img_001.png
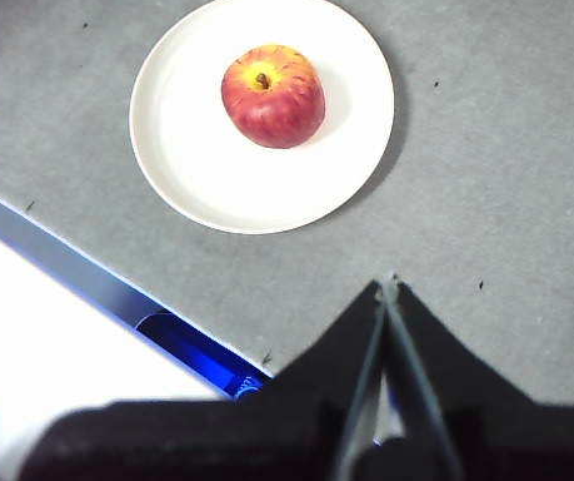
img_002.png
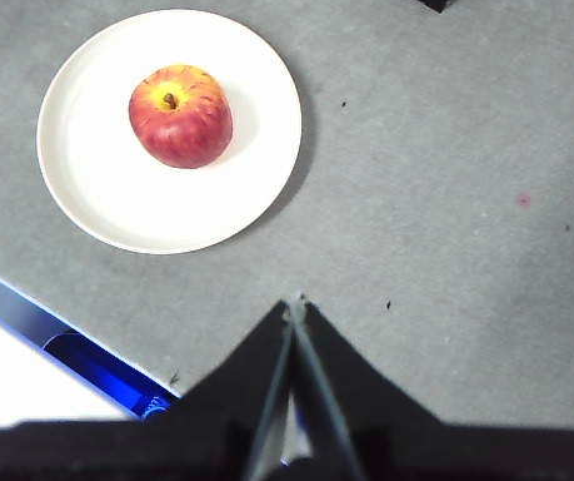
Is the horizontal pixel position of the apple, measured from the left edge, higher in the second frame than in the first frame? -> no
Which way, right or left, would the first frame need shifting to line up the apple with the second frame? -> left
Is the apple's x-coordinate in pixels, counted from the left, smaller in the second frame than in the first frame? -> yes
